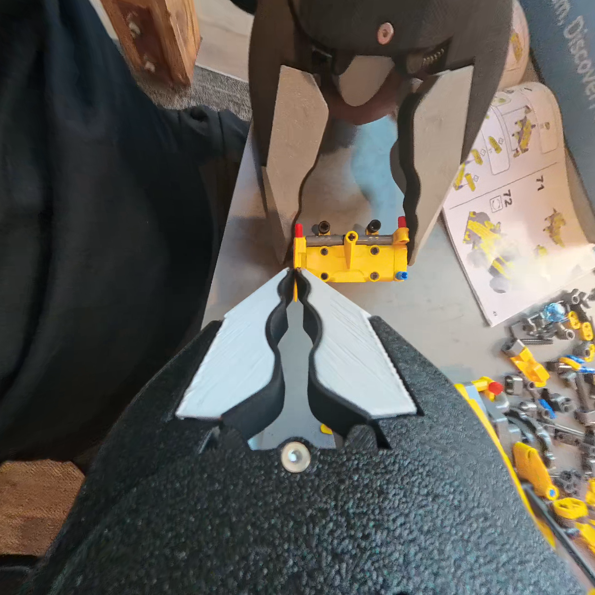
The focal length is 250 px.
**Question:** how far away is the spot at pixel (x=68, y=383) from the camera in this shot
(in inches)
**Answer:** 6

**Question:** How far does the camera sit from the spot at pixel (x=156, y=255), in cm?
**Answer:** 17

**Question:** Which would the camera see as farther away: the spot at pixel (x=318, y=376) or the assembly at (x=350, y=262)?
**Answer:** assembly at (x=350, y=262)

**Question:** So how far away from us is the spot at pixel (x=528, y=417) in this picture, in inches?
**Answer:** 7

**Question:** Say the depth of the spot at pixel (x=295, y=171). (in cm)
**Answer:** 13

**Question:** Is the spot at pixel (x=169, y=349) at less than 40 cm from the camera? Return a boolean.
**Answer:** True

